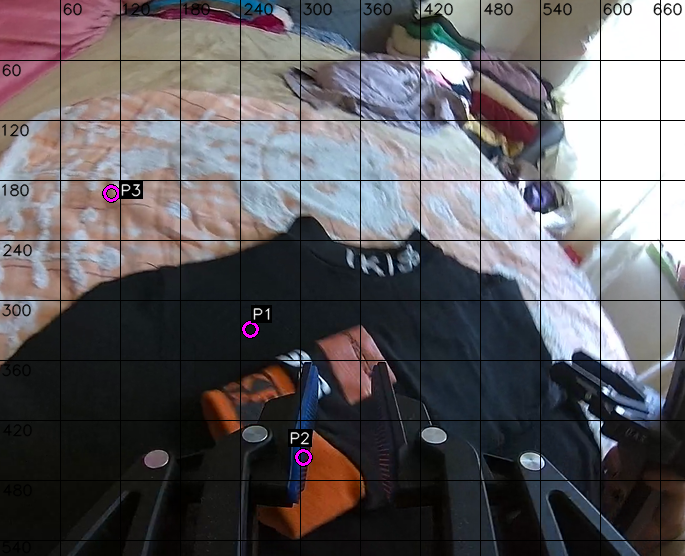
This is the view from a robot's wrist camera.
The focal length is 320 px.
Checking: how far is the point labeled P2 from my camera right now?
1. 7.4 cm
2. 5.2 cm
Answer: 1
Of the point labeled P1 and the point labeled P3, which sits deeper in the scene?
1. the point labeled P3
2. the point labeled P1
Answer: 1
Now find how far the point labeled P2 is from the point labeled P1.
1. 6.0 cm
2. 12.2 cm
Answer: 2
